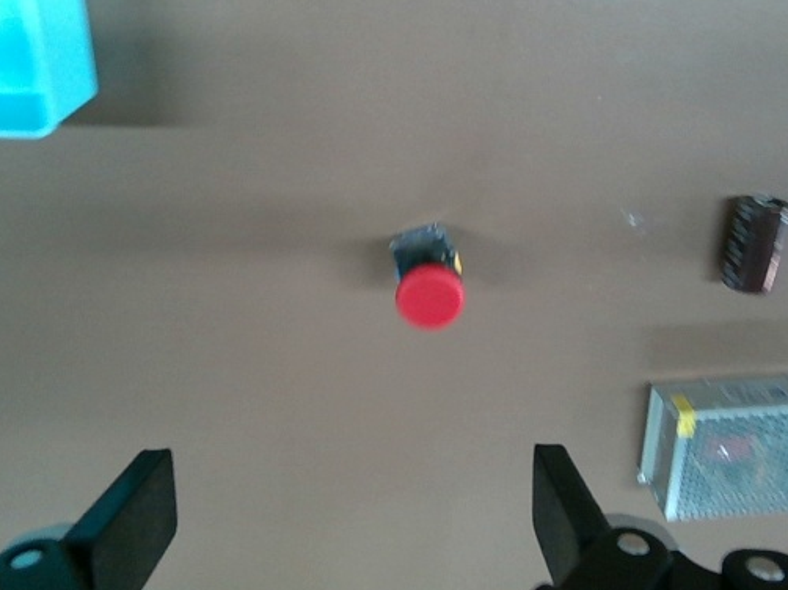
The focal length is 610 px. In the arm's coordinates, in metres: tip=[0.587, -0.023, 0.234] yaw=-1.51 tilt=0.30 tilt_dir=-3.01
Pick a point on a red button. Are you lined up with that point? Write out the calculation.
Red button: at (430, 291)
Where the gripper would land: (369, 185)
Gap right in the picture ≈ 0.033 m
Gap up in the picture ≈ -0.039 m
Picture right, in the arm's axes = (cos(yaw), sin(yaw)) = (cos(-1.51), sin(-1.51)) = (0.061, -0.998)
Picture up, in the arm's axes = (-sin(yaw), cos(yaw)) = (0.998, 0.061)
Move = gap right * picture right + gap up * picture up = 0.033 * (0.061, -0.998) + (-0.039) * (0.998, 0.061) = (-0.037, -0.035) m
Target = tip + move = (0.587, -0.023) + (-0.037, -0.035) = (0.550, -0.058) m
Length of the move = sqrt((-0.037)^2 + (-0.035)^2) = 0.051 m
Lined up (within 0.02 m)? 0.051 >= 0.02, so no
